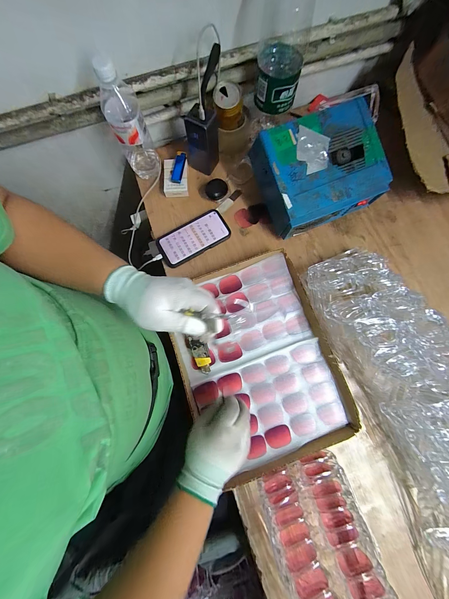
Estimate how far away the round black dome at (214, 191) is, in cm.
54.3
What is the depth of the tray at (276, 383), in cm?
45.8
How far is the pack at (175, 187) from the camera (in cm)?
55.0
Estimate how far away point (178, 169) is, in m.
0.533
